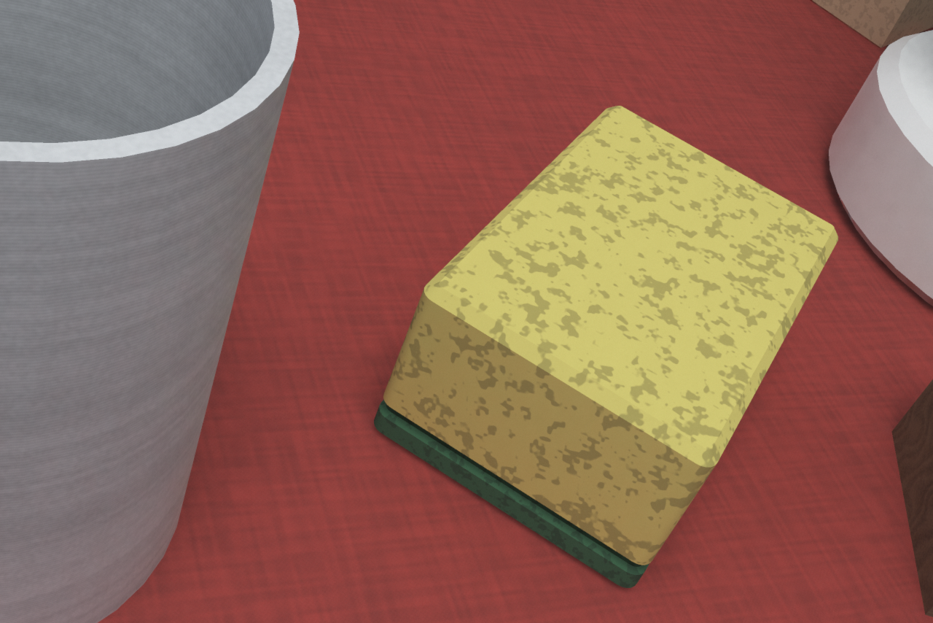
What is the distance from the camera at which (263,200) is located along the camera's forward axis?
10.83 inches

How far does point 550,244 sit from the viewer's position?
0.761 ft

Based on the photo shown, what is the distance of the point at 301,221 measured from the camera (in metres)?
0.27

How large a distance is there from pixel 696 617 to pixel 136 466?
4.25 inches

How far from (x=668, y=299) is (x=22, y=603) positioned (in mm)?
119

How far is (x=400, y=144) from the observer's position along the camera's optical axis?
0.31 metres

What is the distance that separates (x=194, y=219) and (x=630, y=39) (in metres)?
0.26

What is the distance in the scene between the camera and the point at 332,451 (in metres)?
0.23

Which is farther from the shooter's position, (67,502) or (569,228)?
(569,228)

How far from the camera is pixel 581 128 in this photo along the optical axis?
1.102 feet

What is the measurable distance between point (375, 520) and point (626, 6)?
227 millimetres

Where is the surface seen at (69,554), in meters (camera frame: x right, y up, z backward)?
(-0.053, -0.033, -0.173)

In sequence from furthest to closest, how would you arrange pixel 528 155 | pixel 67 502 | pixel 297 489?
pixel 528 155 → pixel 297 489 → pixel 67 502

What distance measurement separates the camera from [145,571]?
19.6cm

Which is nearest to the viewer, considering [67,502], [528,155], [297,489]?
[67,502]

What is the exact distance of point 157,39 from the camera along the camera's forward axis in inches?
7.19

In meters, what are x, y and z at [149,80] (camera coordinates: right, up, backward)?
(-0.046, 0.034, -0.187)

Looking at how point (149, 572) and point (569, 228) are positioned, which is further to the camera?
point (569, 228)

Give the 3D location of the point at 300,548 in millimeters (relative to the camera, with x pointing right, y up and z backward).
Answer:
(-28, -39, -213)

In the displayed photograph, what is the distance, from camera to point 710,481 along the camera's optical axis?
0.25 metres

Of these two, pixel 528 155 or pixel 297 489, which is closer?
pixel 297 489

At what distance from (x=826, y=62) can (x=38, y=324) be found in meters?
0.33

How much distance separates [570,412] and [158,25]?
89mm
